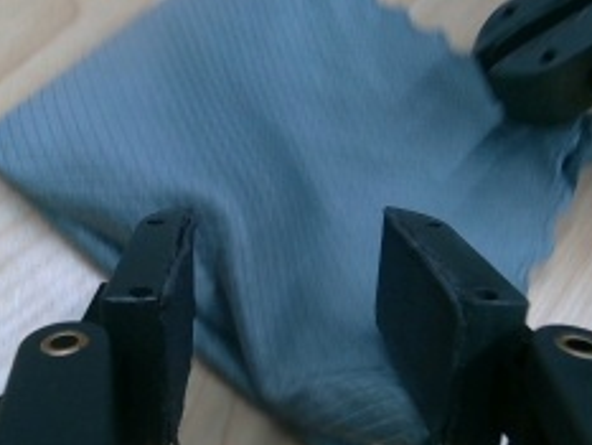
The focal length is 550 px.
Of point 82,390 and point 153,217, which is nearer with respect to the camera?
point 82,390

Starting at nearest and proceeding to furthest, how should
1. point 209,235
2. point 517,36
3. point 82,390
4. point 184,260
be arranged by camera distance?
point 82,390, point 184,260, point 209,235, point 517,36

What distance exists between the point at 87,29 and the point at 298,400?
4.84 inches

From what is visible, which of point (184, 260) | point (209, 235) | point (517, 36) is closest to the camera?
point (184, 260)

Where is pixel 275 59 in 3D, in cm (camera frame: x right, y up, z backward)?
(-0.6, 4.3, -14.6)

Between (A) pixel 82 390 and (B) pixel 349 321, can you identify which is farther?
(B) pixel 349 321

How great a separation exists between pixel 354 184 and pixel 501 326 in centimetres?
6.2

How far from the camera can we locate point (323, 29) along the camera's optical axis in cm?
16.2

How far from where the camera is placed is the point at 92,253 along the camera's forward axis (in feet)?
0.352

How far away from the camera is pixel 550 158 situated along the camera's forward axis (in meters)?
0.153

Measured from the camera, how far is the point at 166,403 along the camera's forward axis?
73 millimetres

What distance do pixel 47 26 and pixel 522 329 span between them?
0.149m

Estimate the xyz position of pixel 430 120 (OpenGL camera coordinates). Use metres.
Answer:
(0.035, 0.027, -0.150)

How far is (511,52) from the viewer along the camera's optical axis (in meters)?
0.129

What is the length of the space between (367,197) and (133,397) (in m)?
0.074

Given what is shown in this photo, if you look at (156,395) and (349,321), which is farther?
(349,321)

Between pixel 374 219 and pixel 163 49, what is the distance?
0.224 feet

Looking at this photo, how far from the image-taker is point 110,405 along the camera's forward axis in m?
0.056

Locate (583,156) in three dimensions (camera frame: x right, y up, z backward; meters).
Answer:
(0.077, 0.018, -0.159)

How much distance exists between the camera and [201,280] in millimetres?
102

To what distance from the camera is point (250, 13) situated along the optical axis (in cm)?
15.2

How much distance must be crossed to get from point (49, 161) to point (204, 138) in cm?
3.4

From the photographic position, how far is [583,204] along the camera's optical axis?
0.505ft
